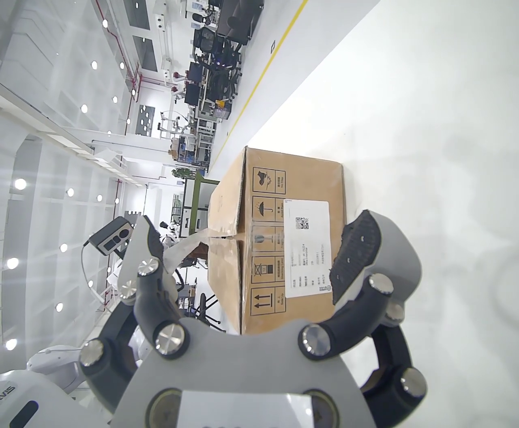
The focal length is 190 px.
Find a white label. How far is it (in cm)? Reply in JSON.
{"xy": [307, 219], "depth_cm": 26.5}
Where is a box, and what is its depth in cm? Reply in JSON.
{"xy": [254, 235], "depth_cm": 24.0}
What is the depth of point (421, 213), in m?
0.19
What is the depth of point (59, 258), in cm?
421.5
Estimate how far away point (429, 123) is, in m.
0.19
